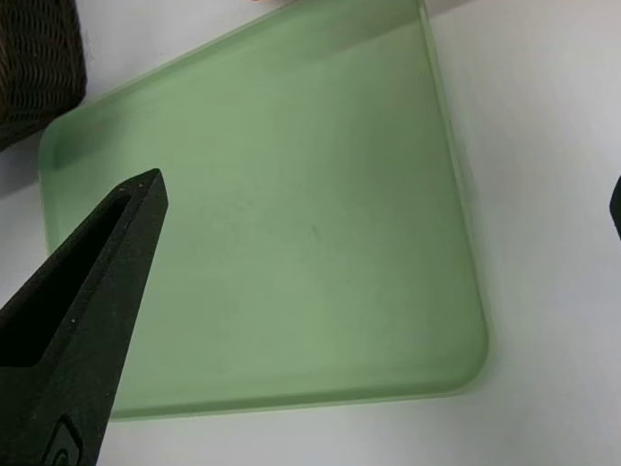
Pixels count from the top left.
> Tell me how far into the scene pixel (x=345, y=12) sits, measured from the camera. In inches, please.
Close to 15.1 in.
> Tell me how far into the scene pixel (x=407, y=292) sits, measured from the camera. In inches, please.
Close to 14.2 in.
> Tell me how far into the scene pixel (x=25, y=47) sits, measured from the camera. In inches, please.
Close to 18.3 in.
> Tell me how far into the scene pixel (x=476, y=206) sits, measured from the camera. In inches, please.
Close to 13.3 in.
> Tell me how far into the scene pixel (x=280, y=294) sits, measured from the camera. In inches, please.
Close to 16.2 in.
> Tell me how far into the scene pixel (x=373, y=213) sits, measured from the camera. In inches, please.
Close to 14.7 in.
